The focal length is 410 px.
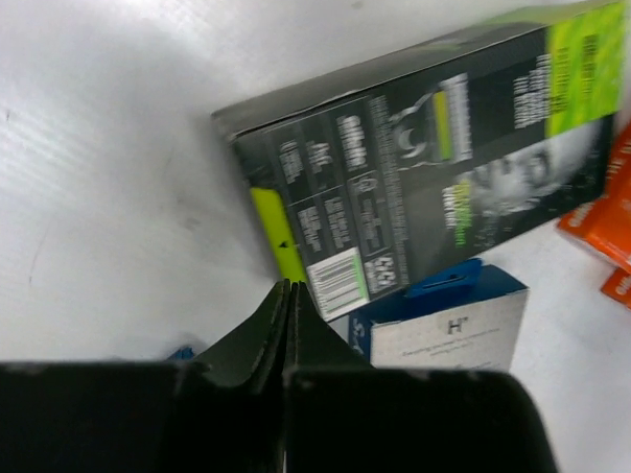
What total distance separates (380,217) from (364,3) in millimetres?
101

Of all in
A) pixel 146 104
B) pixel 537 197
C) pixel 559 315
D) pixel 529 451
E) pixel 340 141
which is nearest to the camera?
pixel 529 451

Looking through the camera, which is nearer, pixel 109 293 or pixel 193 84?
pixel 193 84

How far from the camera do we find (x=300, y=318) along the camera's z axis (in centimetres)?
10.2

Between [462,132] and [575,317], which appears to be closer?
[462,132]

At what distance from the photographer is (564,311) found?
0.347 metres

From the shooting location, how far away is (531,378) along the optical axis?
0.372 meters

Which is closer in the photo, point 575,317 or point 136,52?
point 136,52

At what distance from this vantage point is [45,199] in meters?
0.176

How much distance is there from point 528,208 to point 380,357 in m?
0.113

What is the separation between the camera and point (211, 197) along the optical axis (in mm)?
202

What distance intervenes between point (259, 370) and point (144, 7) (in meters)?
0.156

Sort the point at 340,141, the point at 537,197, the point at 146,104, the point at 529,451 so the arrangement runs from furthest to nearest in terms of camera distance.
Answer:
the point at 537,197
the point at 146,104
the point at 340,141
the point at 529,451

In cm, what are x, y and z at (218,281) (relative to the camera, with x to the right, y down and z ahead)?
(-5.2, 2.4, 22.2)

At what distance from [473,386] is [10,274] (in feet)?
0.701

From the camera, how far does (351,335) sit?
0.853 ft

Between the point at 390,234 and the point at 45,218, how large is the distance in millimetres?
153

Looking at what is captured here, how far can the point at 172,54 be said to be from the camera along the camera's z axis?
17.1 cm

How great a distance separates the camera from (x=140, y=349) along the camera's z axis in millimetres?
222

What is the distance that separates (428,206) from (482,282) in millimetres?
114

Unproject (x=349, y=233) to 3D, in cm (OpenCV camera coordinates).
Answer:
(1.4, -0.1, 17.1)

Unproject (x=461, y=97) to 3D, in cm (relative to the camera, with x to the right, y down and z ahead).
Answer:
(5.8, -5.5, 16.4)

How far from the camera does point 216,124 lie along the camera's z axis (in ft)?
0.605
